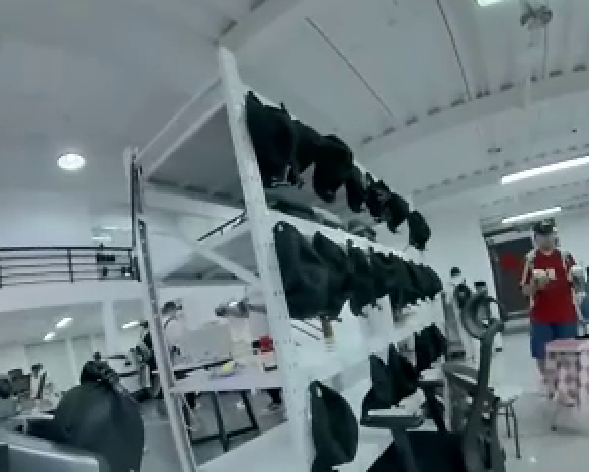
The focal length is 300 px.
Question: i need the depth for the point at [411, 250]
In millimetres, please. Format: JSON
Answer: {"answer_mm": 2247}

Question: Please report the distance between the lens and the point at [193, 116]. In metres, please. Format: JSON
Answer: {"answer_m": 1.060}

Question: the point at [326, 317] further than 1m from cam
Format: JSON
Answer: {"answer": false}

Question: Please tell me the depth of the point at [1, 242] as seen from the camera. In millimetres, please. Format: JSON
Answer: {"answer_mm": 3934}

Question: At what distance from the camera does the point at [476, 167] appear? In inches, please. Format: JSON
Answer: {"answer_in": 164.3}

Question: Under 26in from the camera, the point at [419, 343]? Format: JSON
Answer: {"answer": false}

